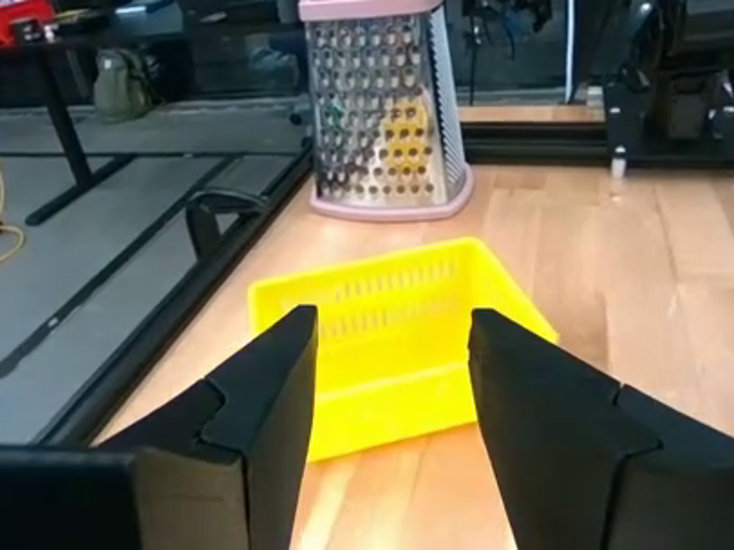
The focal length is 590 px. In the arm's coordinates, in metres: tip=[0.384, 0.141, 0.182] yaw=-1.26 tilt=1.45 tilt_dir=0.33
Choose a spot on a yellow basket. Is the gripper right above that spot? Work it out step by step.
Yellow basket: pixel (396, 299)
Spot straight below the gripper: below the picture
Gap right in the picture ≈ 0.009 m
Gap up in the picture ≈ 0.234 m
Picture right, in the arm's axes = (cos(yaw), sin(yaw)) = (cos(-1.26), sin(-1.26)) = (0.306, -0.952)
Picture up, in the arm's axes = (-sin(yaw), cos(yaw)) = (0.952, 0.306)
Move = gap right × picture right + gap up × picture up = 0.009 × (0.306, -0.952) + 0.234 × (0.952, 0.306) = (0.226, 0.063) m
Goal = tip + move = (0.384, 0.141) + (0.226, 0.063) = (0.610, 0.204) m
Distance to move = √(0.226² + 0.063²) = 0.235 m
Lined up (within 0.02 m)? 0.235 ≥ 0.02, so no
